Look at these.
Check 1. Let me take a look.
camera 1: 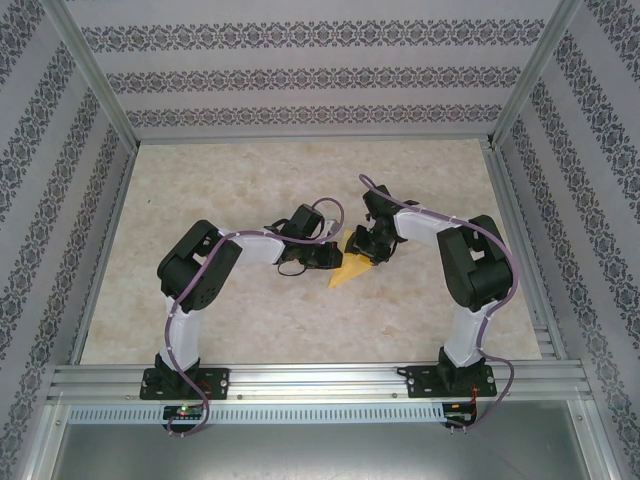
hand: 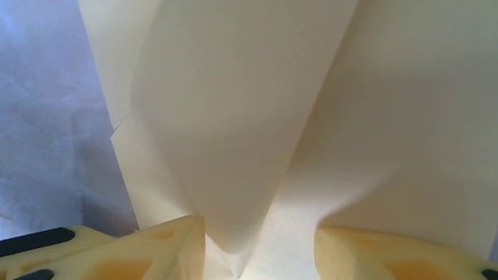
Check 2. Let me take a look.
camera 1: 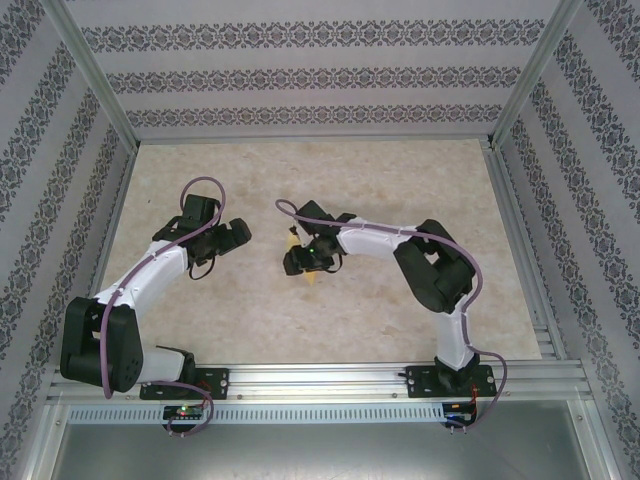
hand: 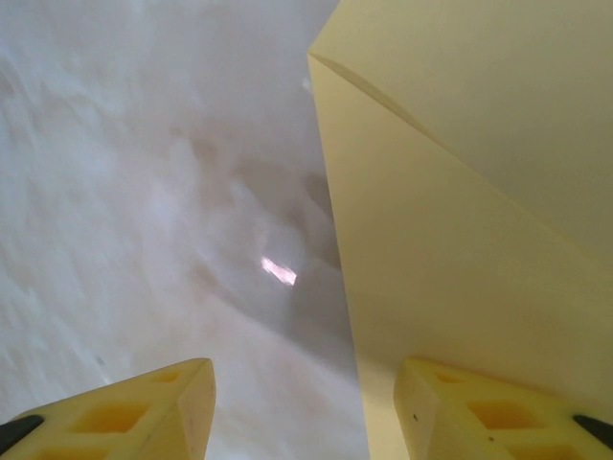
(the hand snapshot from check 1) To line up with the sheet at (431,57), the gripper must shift right.
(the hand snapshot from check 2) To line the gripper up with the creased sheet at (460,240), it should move 3.1 cm to the right and 3.7 cm up.
